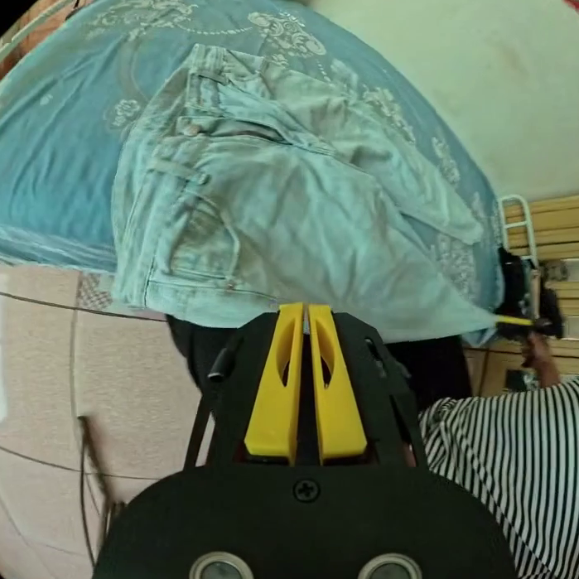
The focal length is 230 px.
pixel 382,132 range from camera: 51.1 centimeters.
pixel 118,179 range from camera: 23.9 centimeters.
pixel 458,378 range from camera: 46.4 centimeters.
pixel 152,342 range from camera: 72.8 centimeters.
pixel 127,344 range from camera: 68.4 centimeters.
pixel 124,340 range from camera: 67.9 centimeters.
